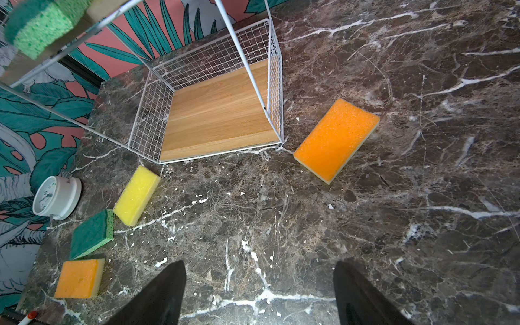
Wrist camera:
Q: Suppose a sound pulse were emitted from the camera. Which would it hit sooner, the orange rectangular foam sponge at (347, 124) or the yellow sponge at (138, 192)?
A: the orange rectangular foam sponge
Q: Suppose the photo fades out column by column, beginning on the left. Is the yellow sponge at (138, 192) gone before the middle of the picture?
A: yes
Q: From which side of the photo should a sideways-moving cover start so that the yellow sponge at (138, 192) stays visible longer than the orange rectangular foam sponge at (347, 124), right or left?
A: right
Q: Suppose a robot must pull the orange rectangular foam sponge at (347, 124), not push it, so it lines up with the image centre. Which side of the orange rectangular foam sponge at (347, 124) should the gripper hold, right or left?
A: left
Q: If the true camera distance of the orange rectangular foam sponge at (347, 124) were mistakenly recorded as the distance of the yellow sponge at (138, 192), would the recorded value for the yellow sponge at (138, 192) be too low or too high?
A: too low
